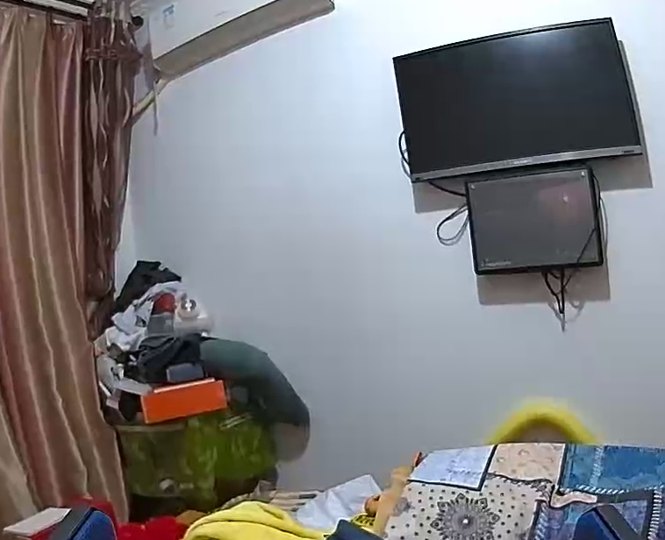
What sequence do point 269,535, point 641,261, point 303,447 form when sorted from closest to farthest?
point 269,535 < point 641,261 < point 303,447

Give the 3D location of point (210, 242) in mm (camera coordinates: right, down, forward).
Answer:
(-489, -119, 2157)

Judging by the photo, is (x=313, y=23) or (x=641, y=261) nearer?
(x=641, y=261)

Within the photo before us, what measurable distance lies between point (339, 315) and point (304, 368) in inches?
9.83

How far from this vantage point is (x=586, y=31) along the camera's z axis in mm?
1402

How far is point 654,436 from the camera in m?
1.385

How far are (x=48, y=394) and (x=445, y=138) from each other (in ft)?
5.269

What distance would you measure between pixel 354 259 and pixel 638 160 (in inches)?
39.01

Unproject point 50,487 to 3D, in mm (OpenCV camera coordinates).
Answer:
(-1019, 738, 1626)

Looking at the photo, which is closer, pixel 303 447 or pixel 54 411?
pixel 54 411

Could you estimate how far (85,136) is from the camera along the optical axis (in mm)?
2100

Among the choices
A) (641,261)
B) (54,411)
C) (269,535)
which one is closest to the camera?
(269,535)

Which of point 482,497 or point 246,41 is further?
point 246,41

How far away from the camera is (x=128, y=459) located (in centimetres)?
176.5

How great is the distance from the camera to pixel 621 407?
143.9 cm

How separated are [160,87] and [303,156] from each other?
85.8cm

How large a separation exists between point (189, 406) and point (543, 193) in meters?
1.263

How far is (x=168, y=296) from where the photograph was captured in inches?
76.77

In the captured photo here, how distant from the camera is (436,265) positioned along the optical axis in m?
1.723

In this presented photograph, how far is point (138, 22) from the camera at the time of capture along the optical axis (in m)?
2.312

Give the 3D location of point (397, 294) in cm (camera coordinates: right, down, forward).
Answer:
(21.6, 7.8, 178.9)

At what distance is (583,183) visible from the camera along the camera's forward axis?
1.425 metres

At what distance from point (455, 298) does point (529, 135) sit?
1.862 feet
